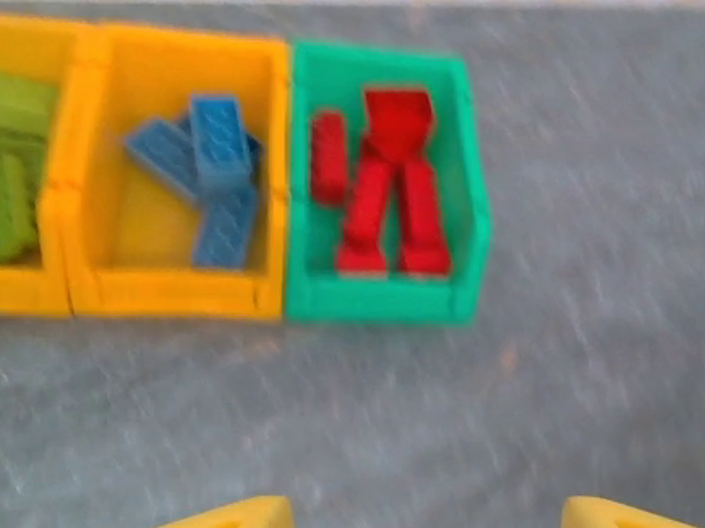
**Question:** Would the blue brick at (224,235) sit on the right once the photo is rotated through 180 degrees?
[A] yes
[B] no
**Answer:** A

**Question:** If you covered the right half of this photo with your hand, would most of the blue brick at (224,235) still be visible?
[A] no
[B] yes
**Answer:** B

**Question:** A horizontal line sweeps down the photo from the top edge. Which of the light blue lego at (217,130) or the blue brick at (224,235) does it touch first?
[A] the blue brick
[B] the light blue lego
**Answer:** B

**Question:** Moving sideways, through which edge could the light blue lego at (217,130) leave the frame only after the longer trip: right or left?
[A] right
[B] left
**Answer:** A

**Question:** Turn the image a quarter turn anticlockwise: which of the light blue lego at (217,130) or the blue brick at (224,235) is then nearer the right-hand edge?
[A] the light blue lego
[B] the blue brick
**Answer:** B

